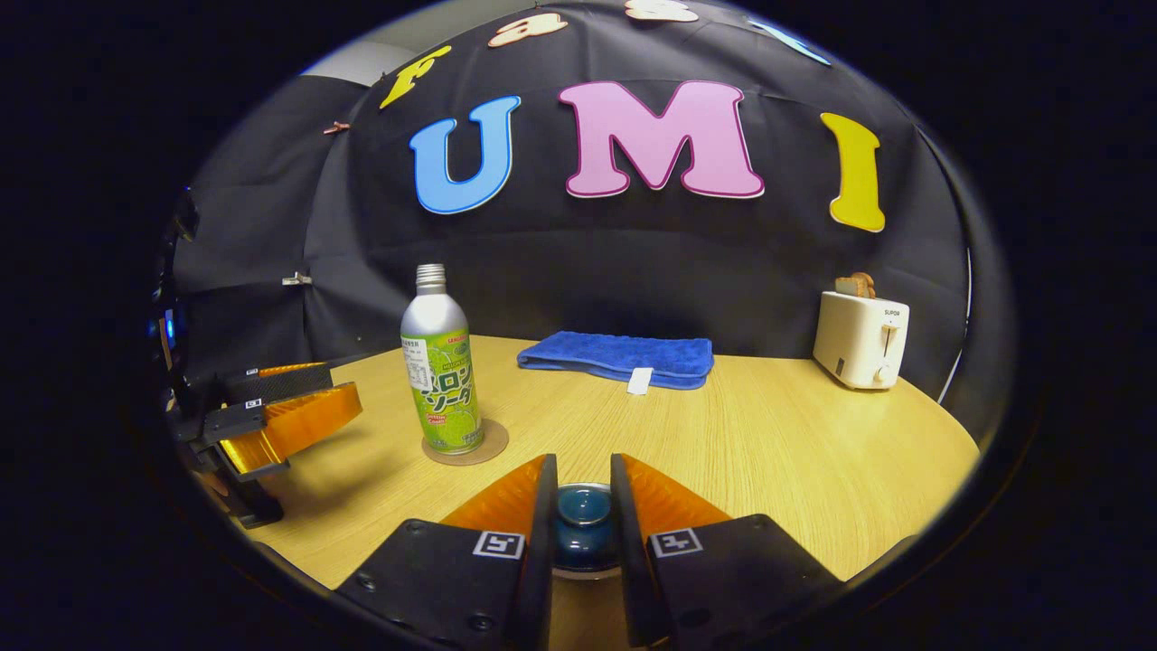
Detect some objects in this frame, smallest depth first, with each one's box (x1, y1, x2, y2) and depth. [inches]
1. green aluminum bottle: [400, 264, 483, 455]; 8.6 in
2. round cork coaster: [421, 419, 509, 466]; 11.5 in
3. pink letter M: [559, 80, 765, 198]; 17.2 in
4. blue towel: [518, 331, 713, 390]; 19.2 in
5. blue letter U: [409, 96, 521, 214]; 22.5 in

